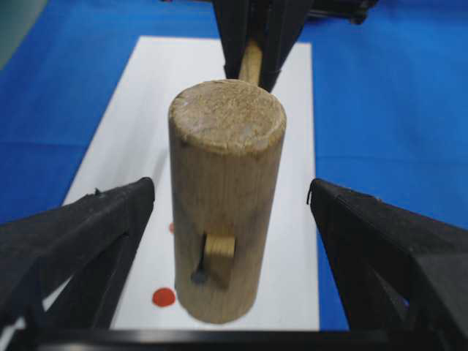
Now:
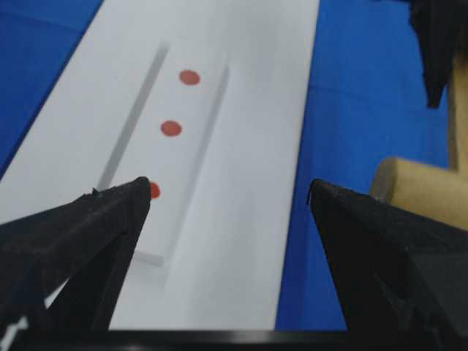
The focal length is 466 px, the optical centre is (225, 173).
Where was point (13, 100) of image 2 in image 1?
hidden
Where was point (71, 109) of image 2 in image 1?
hidden
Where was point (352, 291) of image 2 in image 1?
on the gripper
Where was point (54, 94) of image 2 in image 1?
hidden
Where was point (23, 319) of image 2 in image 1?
on the gripper
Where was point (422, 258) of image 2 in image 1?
on the gripper
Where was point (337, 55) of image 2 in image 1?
[338, 122]
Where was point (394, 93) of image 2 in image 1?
[404, 148]
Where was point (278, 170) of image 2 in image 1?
[296, 251]
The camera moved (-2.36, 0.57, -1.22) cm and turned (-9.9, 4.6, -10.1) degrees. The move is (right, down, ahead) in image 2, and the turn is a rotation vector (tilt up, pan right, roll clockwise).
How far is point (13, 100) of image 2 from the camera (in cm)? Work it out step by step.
Same point in image 1: hidden, so can't triangulate
Depth ~ 38.6 cm
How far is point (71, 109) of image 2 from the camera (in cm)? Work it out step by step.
Same point in image 1: hidden, so can't triangulate
Depth ~ 38.5 cm
